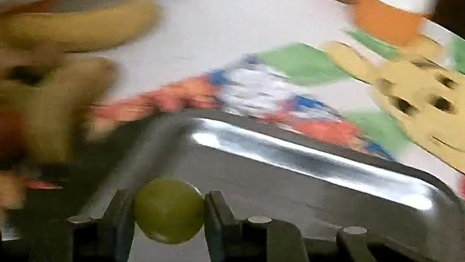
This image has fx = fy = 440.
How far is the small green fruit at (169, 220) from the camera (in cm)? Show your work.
Real size ~ 2.2 cm
Edges: (169, 178), (169, 244)
Apparent size = 244 - 178 = 66 px
Distance = focal length * real size / apparent size = 440 * 2.2 / 66 = 14.7 cm
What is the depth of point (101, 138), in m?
0.28
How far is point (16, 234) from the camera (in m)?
0.21
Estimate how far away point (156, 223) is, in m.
0.13
